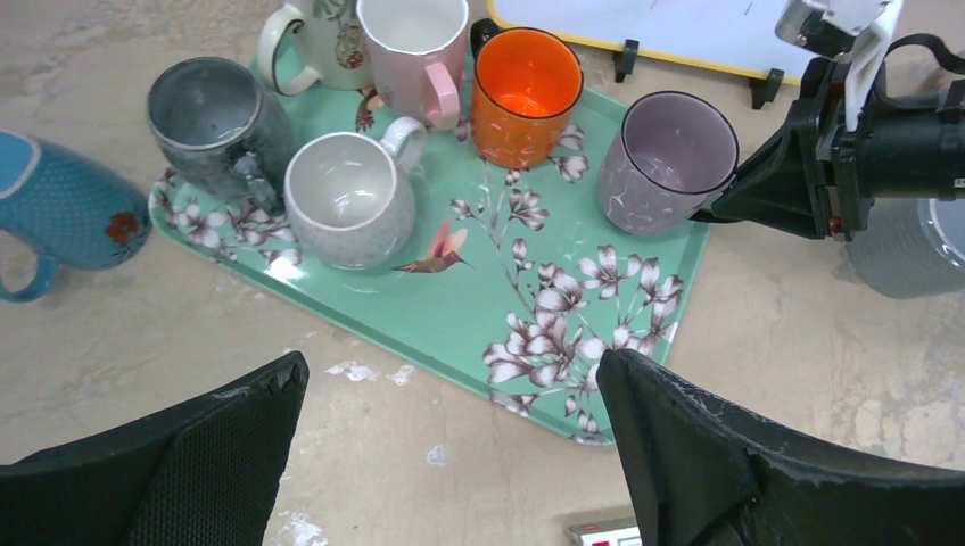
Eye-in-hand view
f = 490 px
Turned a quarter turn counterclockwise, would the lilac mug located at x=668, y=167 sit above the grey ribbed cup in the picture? no
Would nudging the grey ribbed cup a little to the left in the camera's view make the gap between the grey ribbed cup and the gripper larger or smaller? smaller
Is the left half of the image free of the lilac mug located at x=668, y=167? yes
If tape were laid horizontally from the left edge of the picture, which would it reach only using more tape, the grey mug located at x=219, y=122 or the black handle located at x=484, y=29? the black handle
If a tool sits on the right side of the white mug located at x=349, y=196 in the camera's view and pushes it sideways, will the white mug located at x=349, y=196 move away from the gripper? yes
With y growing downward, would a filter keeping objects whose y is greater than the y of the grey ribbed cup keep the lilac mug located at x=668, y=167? no
